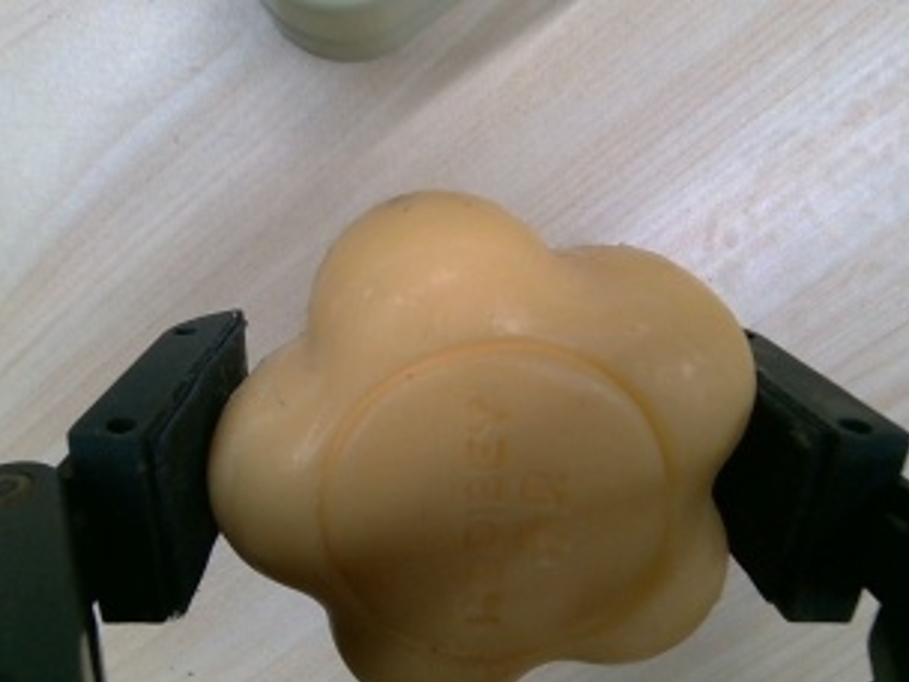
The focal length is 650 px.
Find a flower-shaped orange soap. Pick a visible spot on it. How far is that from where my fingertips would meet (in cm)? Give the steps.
Where the fingertips would meet: pixel (471, 402), depth ~ 11.4 cm
Flower-shaped orange soap: pixel (473, 444), depth ~ 7.0 cm
Forward = object depth - fingertip depth = 7.0 - 11.4 = -4.4 cm
Right of the fingertips ~ -0.3 cm
Down from the fingertips ~ 0.2 cm
Distance = sqrt(forward**2 + right**2 + down**2) = sqrt((-4.4)**2 + (-0.3)**2 + 0.2**2) = 4.4 cm
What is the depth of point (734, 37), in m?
0.140
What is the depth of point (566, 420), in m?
0.070
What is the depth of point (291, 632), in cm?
17.4
